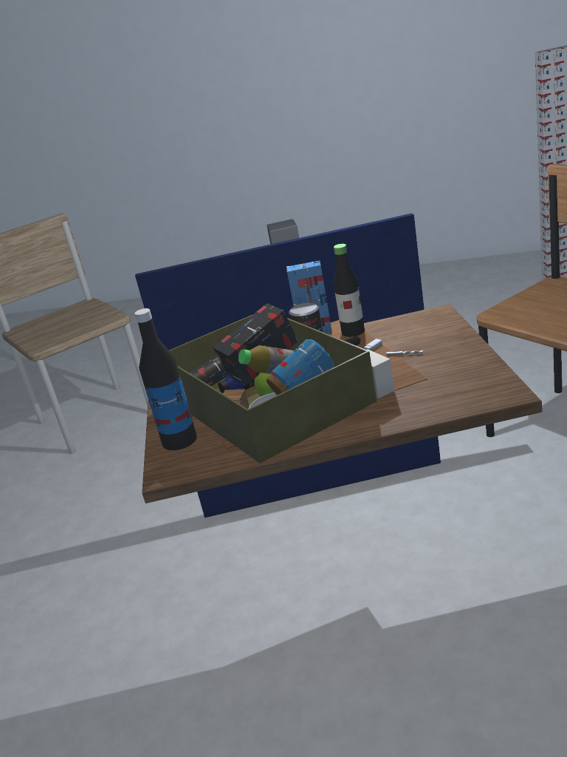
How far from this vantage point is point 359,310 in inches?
75.02

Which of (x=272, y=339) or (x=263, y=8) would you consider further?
(x=263, y=8)

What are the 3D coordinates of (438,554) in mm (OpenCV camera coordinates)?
(449, 511, 2205)

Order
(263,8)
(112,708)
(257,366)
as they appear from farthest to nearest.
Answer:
(263,8), (112,708), (257,366)

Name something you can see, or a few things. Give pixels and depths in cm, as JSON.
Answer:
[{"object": "jar", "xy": [300, 367], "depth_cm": 155.2}]

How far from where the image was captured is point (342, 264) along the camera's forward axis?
1853mm

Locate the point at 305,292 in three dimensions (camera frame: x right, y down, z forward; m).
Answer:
(0.055, -0.217, 1.915)

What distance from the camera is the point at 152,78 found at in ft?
13.370

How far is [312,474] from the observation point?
2.553 meters

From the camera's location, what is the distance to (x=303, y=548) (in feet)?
7.669

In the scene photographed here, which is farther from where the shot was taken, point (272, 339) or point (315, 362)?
point (272, 339)

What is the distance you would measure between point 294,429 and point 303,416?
3.3 cm

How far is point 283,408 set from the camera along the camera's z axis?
58.19 inches

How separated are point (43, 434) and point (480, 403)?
7.601ft

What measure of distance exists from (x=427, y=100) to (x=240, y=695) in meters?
3.117

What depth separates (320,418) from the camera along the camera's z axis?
5.054ft

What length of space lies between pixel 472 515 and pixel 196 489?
1146 millimetres

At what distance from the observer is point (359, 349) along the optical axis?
1.583m
